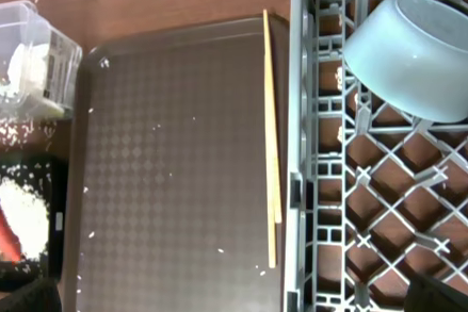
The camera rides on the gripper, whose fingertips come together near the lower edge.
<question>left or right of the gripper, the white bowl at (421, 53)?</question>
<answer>right</answer>
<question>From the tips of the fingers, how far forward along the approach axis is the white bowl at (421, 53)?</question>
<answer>about 18.2cm</answer>
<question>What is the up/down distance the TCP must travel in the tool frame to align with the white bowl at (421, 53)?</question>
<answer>up by 5.1cm</answer>
